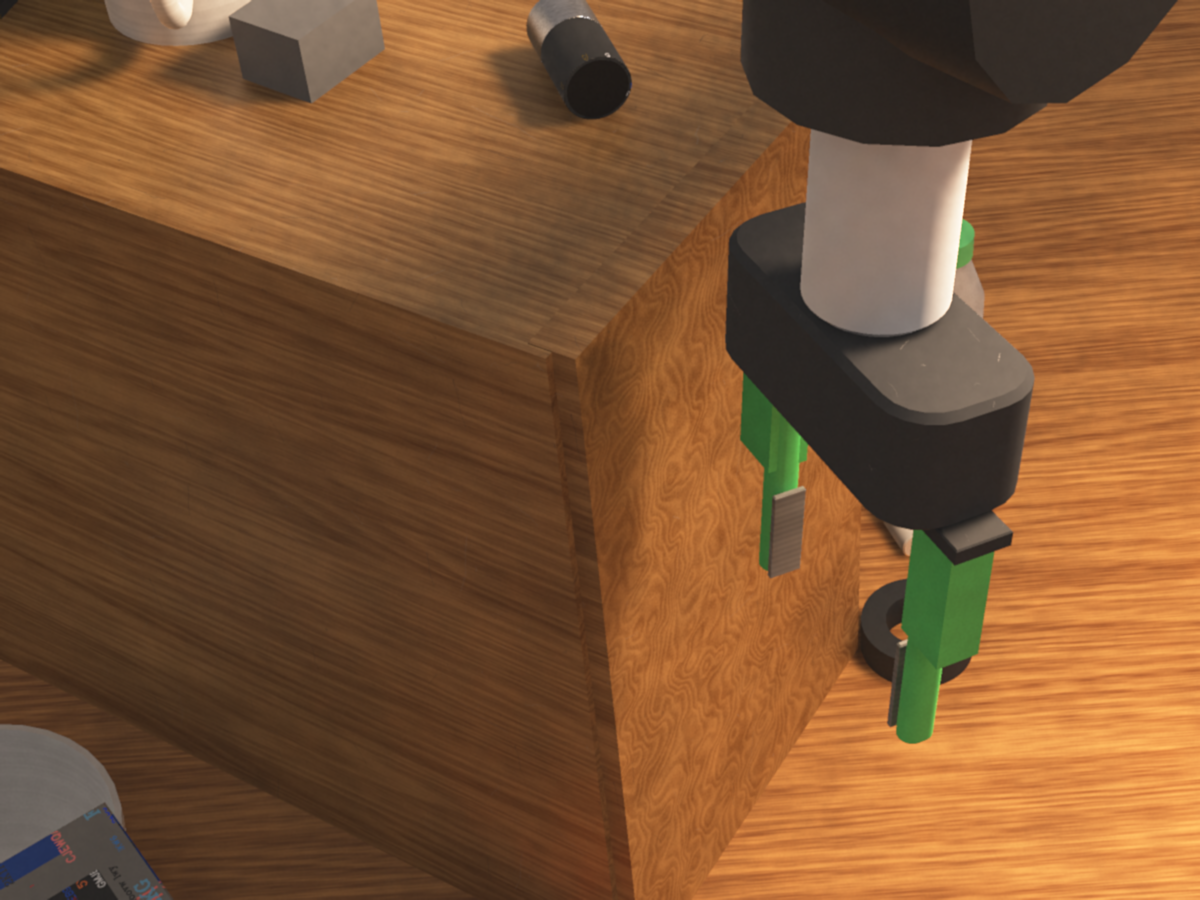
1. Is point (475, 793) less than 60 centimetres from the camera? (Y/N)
N
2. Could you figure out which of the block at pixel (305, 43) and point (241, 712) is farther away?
point (241, 712)
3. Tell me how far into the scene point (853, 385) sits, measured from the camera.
about 54.0 centimetres
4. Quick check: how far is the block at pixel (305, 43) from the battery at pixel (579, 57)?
about 10.4 centimetres
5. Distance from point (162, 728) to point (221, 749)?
about 4.1 centimetres
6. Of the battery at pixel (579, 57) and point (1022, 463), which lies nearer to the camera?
the battery at pixel (579, 57)
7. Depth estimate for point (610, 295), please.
about 63.5 centimetres
